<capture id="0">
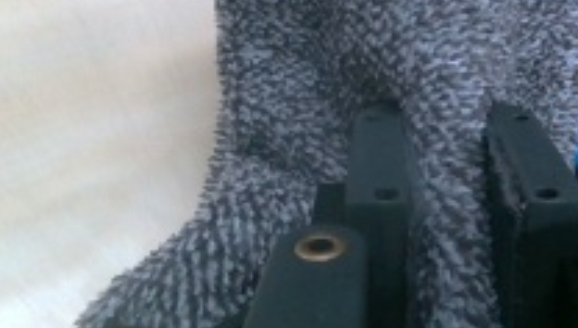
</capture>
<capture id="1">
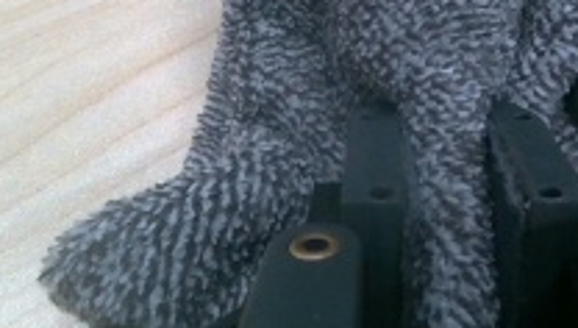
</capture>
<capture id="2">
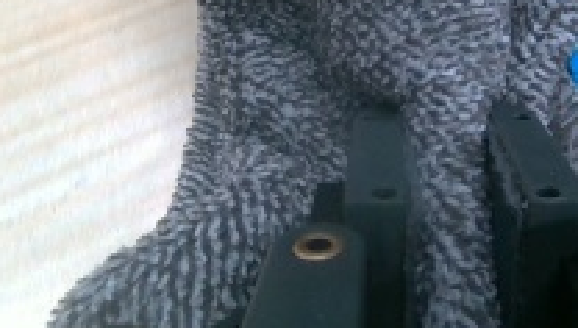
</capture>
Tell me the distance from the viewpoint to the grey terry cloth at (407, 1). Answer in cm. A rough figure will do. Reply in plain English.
About 8 cm from the camera.
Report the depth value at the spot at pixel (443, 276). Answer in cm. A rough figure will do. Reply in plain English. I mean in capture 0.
I'd estimate 7 cm.
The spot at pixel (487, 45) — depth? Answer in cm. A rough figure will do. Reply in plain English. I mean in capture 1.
Close to 8 cm.
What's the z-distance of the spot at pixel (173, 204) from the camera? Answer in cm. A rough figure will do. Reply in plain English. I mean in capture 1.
9 cm, roughly.
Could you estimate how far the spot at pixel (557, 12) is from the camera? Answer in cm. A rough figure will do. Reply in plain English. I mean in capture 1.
Close to 9 cm.
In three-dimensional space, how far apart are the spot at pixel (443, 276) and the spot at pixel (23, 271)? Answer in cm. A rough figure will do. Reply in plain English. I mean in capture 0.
11 cm or so.
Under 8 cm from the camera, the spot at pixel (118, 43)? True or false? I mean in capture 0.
False.
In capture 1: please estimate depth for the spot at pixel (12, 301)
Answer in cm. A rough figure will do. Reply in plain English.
Roughly 12 cm.
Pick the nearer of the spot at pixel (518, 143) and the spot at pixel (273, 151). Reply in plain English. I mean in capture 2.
The spot at pixel (518, 143), I think.
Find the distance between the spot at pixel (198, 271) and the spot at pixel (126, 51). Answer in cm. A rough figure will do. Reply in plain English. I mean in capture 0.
Close to 9 cm.
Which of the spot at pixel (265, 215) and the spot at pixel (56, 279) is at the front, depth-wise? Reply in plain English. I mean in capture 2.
The spot at pixel (265, 215) sits closer.
